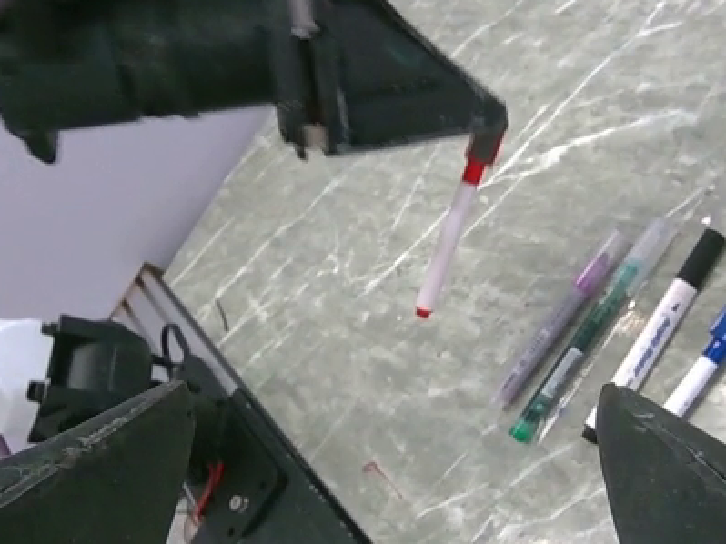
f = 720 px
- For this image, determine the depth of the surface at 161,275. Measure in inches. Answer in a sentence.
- I'd say 31.4 inches.
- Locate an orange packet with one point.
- I can't find the orange packet in this picture.
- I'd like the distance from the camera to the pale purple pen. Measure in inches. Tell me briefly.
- Close to 15.3 inches.
